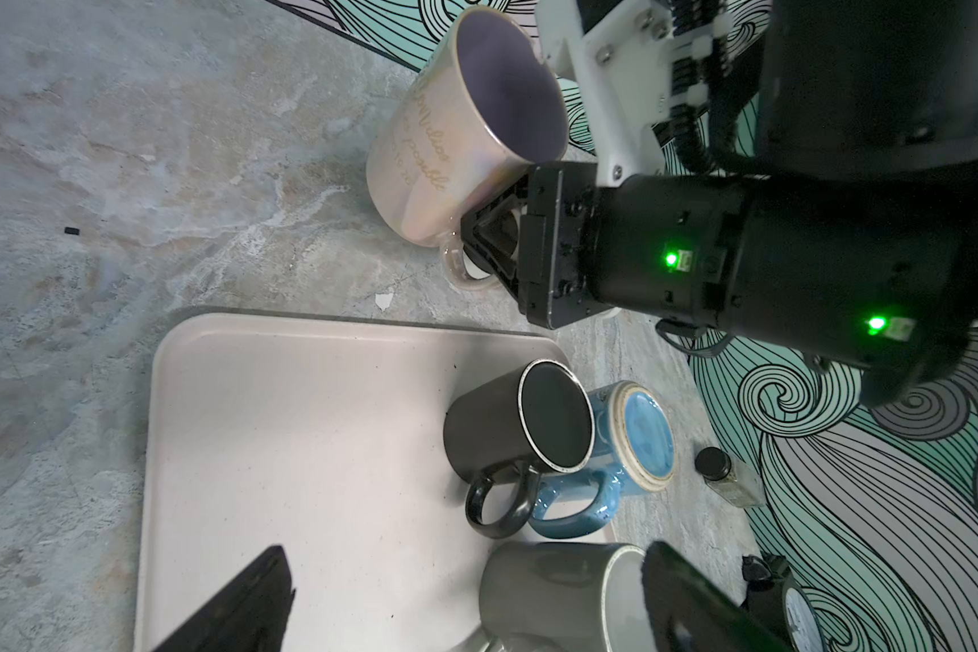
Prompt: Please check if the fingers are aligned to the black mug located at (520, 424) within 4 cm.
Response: no

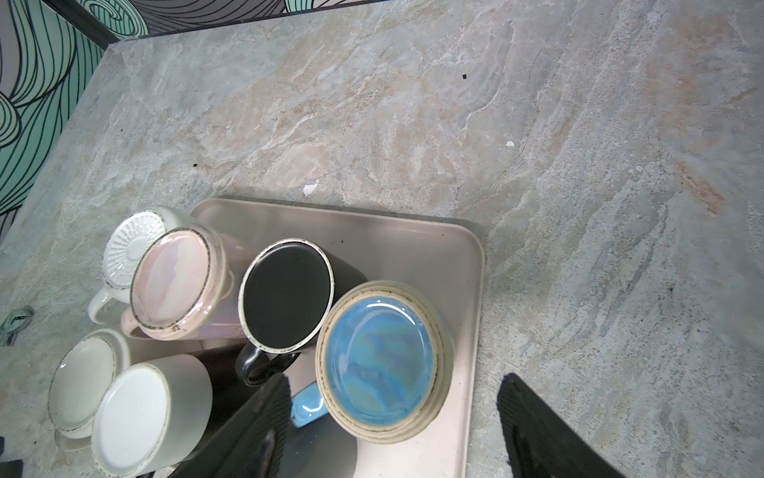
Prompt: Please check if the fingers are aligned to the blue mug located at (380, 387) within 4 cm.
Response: no

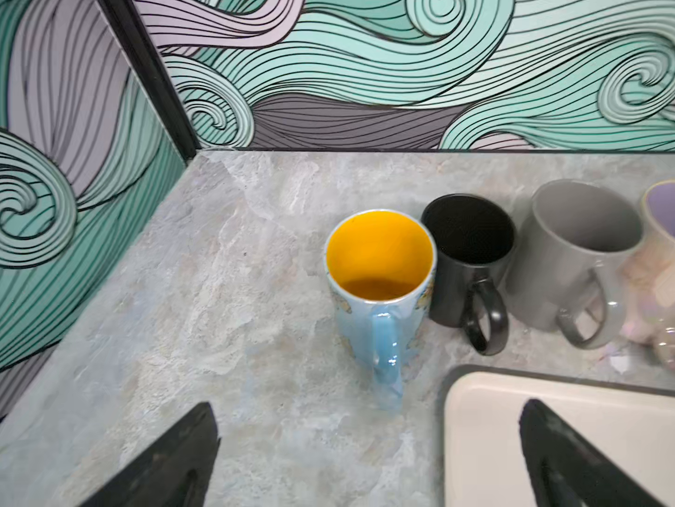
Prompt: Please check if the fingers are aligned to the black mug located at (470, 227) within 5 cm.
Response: no

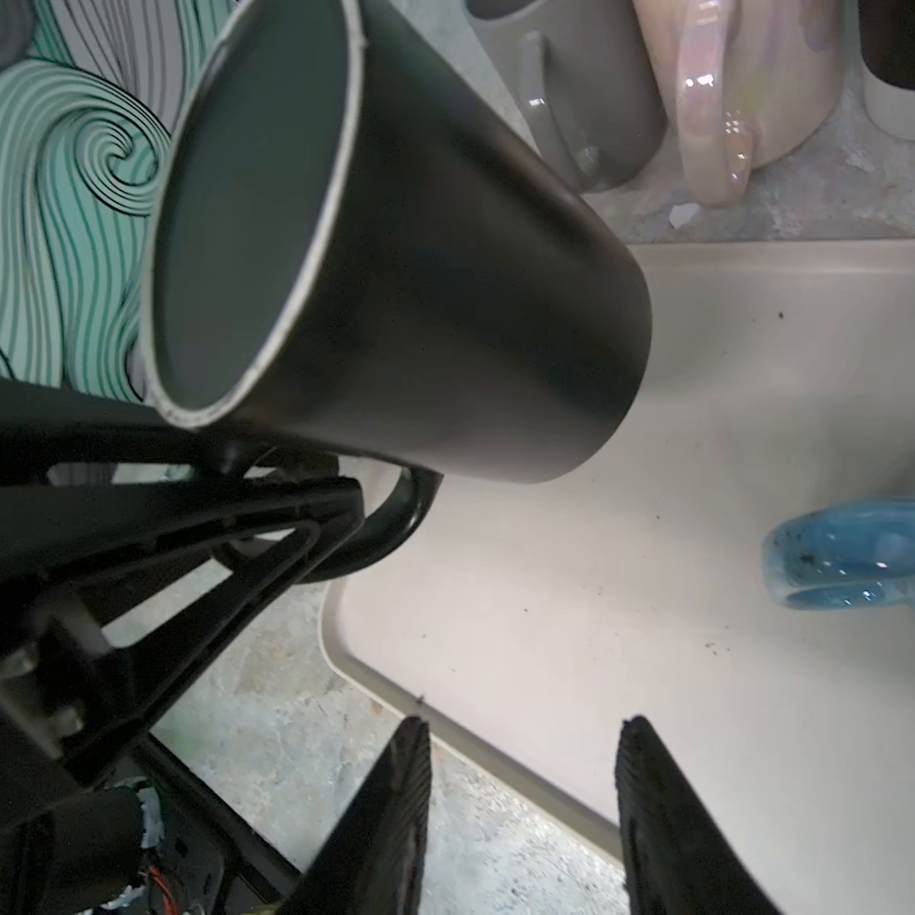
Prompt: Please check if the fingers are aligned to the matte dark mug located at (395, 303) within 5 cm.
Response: no

